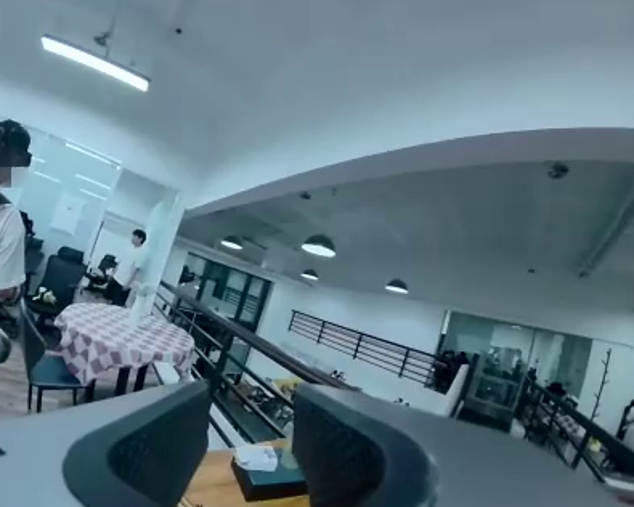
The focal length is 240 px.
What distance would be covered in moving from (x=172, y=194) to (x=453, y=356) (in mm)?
6802

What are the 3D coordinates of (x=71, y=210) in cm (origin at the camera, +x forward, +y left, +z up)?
(207.8, 306.3, 61.6)

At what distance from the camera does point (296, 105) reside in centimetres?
218.2

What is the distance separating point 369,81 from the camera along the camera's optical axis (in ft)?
5.27

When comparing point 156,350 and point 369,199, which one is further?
point 369,199

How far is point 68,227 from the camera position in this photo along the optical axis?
2051 millimetres

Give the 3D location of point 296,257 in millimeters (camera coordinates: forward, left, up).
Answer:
(7036, 595, -112)

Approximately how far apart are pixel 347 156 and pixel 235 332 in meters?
1.41

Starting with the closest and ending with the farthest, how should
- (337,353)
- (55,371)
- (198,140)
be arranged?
(55,371)
(198,140)
(337,353)

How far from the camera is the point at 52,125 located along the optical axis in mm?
1720

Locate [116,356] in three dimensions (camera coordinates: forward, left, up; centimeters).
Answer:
(97.0, 108.0, -58.1)

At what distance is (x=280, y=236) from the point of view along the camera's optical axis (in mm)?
6588

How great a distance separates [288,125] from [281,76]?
96.7 cm

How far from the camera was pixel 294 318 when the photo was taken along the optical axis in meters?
8.39

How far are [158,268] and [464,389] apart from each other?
21.224 ft

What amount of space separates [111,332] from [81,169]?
2634 mm

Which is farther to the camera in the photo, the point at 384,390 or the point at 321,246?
the point at 384,390

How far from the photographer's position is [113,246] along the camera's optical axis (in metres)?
3.85

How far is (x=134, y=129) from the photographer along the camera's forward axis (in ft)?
8.41

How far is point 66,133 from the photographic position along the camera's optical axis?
6.176 ft

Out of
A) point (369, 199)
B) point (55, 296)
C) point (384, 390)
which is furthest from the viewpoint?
point (384, 390)

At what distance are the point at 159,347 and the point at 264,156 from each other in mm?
1870

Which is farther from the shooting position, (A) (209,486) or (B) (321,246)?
(B) (321,246)
